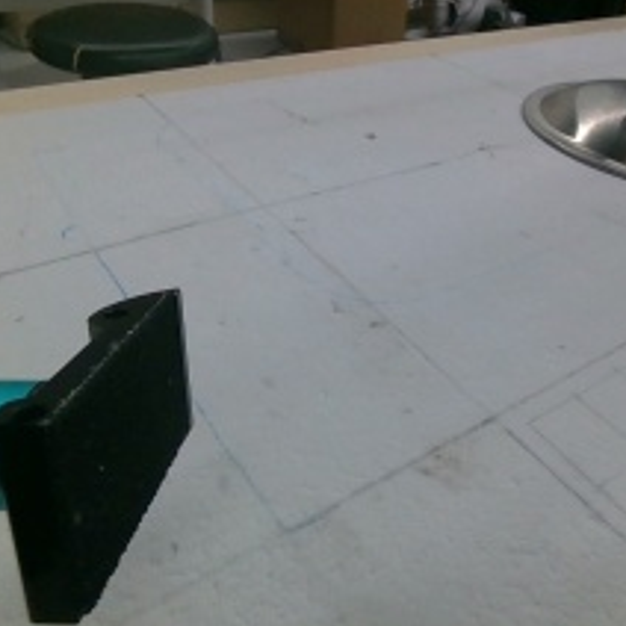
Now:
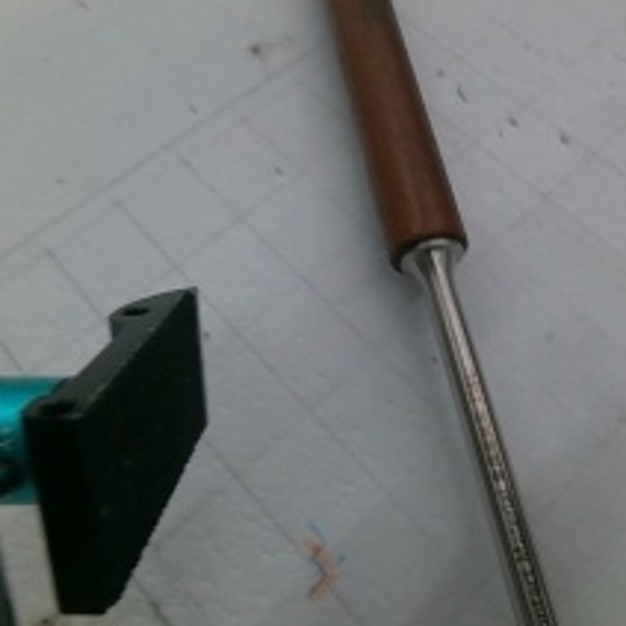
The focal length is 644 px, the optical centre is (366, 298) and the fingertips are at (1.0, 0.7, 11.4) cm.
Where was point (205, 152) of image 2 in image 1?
out of view
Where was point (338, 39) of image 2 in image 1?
out of view
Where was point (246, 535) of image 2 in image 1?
out of view
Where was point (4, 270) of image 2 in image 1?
[544, 402]
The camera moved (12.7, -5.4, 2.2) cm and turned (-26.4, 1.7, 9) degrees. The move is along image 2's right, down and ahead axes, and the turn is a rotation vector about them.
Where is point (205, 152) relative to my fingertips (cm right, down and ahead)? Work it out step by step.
Same point in image 1: out of view, so can't triangulate
Estimated depth ~ 16.7 cm
Right of the camera = (x - centre x) * depth / focal length = (205 - 366) * 16.7 / 644 = -4.2 cm
Down from the camera = (y - centre y) * depth / focal length = (152 - 298) * 16.7 / 644 = -3.8 cm
Offset = (right, down, depth) - fingertips = (-4.2, -3.8, 16.7) - (1.0, 0.7, 11.4) = (-5.2, -4.5, 5.3) cm
Between the fingers? no
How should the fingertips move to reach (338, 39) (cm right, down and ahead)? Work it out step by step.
Same point in image 1: out of view, so can't triangulate
Estimated depth ~ 17.0 cm
Right of the camera = (x - centre x) * depth / focal length = (338 - 366) * 17.0 / 644 = -0.7 cm
Down from the camera = (y - centre y) * depth / focal length = (39 - 298) * 17.0 / 644 = -6.8 cm
Offset = (right, down, depth) - fingertips = (-0.7, -6.8, 17.0) - (1.0, 0.7, 11.4) = (-1.7, -7.5, 5.6) cm
Between the fingers? no
